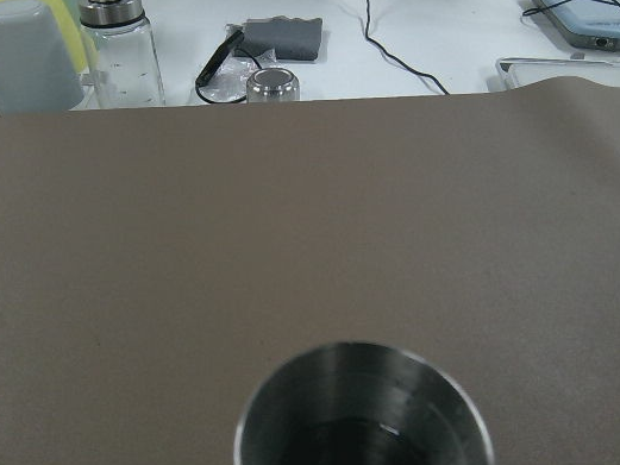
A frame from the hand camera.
Of the surface at (x=43, y=190) and the surface at (x=262, y=346), the camera is farther from the surface at (x=43, y=190).
The estimated depth of the surface at (x=55, y=437) from the camera is 22.5 centimeters.
distance from the surface at (x=55, y=437) to the surface at (x=43, y=190) is roughly 18.0 centimeters
As far as I can tell, the surface at (x=355, y=127) is 40.8 centimeters from the camera.
The direct distance between the surface at (x=355, y=127) and the surface at (x=92, y=328) works out to 23.4 centimeters.
The photo places the surface at (x=380, y=312) at a depth of 27.7 centimeters.
The estimated depth of the surface at (x=351, y=129) from the camera is 40.7 centimeters.
The surface at (x=92, y=328) has a depth from the camera of 26.7 centimeters.
